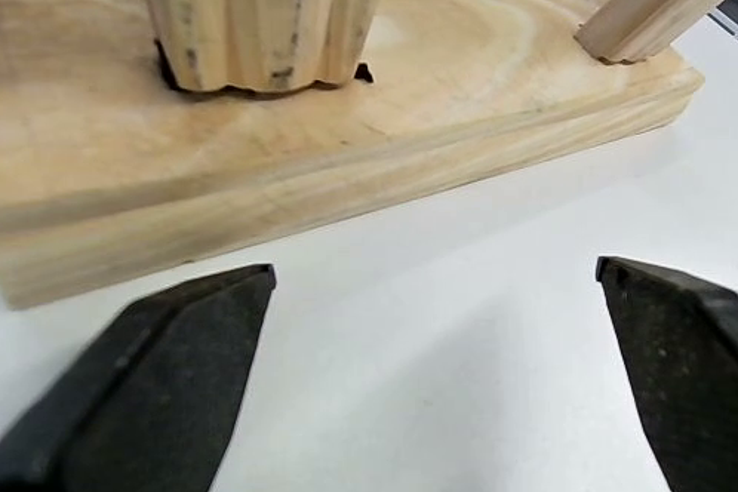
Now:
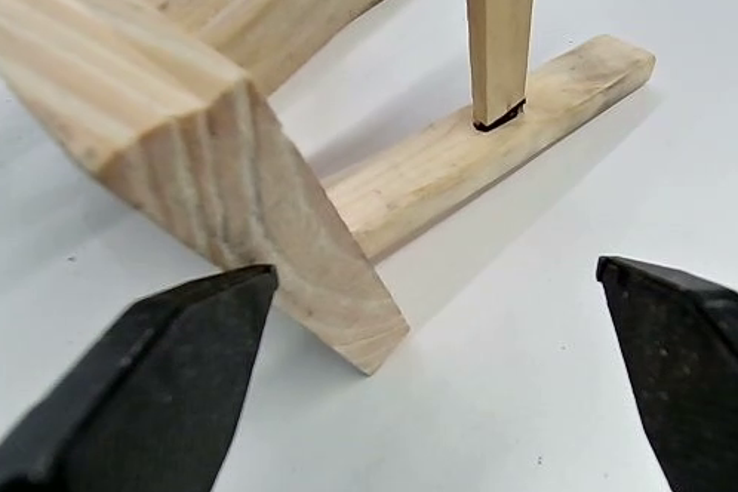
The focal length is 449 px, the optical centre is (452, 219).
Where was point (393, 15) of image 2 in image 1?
out of view
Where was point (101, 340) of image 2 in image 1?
on the gripper
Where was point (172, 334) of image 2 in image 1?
on the gripper
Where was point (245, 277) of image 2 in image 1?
on the gripper
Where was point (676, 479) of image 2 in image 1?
on the gripper
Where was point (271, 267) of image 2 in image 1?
on the gripper
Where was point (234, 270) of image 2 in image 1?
on the gripper
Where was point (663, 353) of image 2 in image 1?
on the gripper
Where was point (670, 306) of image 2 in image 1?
on the gripper
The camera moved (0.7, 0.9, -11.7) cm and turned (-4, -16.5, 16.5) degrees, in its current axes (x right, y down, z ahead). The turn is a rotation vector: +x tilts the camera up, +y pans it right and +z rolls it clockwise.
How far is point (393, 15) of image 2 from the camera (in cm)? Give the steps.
Same point in image 1: out of view, so can't triangulate
Estimated depth ≈ 32.9 cm
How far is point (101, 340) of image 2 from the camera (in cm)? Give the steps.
Same point in image 1: it moves with the camera, so can't triangulate
Estimated depth ≈ 6.2 cm
